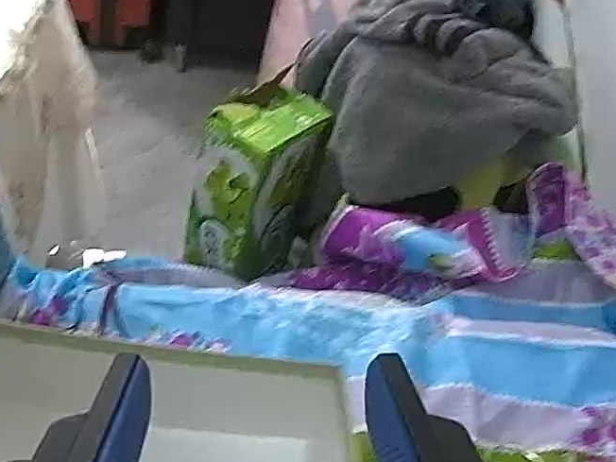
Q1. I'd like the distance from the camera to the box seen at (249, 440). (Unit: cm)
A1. 40.7

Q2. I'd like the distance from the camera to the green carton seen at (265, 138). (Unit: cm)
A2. 80.8

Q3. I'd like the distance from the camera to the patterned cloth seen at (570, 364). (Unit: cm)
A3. 50.5

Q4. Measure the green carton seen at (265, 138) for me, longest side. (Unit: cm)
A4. 30.6

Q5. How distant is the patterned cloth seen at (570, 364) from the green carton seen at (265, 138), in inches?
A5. 19.6

